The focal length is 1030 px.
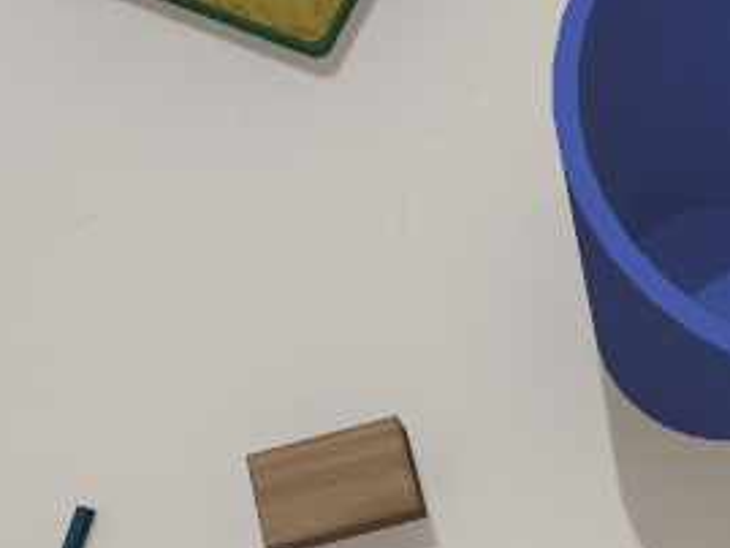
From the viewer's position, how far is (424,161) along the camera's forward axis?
0.229 metres

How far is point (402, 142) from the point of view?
231mm

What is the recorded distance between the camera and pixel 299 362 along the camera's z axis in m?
0.218

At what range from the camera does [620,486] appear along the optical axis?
20.0 cm

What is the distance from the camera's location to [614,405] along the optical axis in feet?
0.674

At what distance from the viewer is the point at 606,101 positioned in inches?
5.93

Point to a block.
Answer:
(335, 486)

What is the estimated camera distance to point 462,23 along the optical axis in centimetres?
23.9
